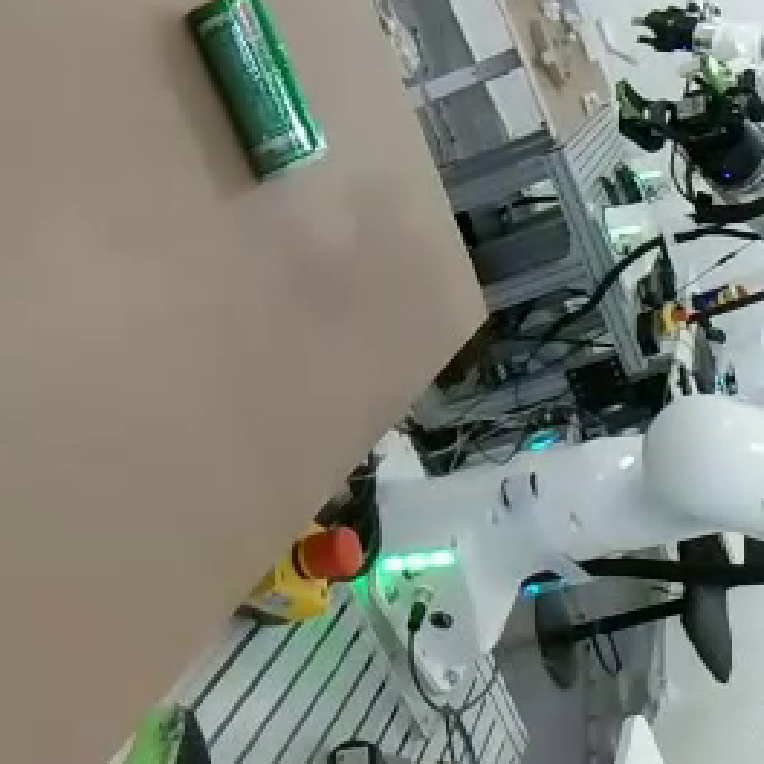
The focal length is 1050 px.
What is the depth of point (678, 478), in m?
0.85
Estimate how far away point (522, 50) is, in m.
2.36
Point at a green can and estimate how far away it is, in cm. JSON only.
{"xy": [238, 41], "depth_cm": 67.1}
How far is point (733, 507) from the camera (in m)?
0.84
